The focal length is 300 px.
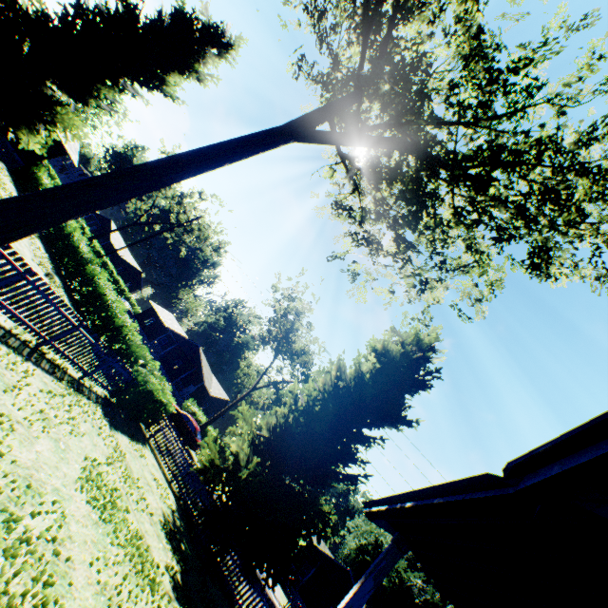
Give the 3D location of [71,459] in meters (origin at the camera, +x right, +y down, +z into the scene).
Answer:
(-5.51, 3.68, 7.21)

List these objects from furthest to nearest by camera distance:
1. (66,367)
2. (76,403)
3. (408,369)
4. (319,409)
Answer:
(408,369) → (319,409) → (66,367) → (76,403)

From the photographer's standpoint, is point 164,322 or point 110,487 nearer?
point 110,487

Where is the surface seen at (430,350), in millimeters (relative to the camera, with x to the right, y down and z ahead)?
(7425, 2697, 17797)

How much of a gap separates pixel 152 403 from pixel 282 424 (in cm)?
623

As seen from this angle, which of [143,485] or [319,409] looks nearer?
[143,485]

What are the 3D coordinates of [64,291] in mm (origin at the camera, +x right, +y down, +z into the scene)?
(-13685, -732, 17344)

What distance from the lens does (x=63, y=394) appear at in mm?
8820

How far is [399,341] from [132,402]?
1395 cm

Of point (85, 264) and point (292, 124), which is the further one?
point (85, 264)

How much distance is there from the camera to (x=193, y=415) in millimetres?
33344

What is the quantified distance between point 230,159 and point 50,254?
65.5 feet

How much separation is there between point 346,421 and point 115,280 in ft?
191

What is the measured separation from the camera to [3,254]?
696 centimetres

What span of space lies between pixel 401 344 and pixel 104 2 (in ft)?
100

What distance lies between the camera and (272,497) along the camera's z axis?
12836mm

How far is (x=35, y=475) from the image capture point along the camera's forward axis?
5645mm

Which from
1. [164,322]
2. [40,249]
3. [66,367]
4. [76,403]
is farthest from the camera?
[164,322]

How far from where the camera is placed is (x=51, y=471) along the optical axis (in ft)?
20.3

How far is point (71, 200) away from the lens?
5.45m

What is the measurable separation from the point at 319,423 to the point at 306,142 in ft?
36.7

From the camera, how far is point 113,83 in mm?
21453

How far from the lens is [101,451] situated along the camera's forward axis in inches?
357
